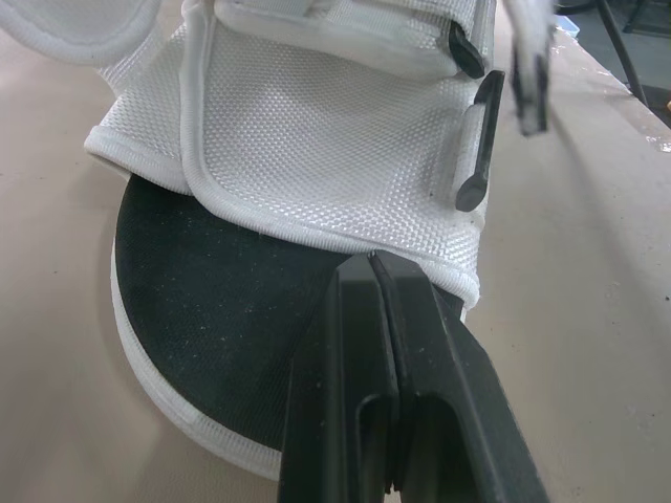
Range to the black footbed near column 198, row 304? about 0.10 m
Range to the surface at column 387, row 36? about 0.10 m
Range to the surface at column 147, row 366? about 0.09 m
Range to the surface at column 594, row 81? about 0.28 m
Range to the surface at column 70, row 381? about 0.09 m
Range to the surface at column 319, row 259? about 0.10 m
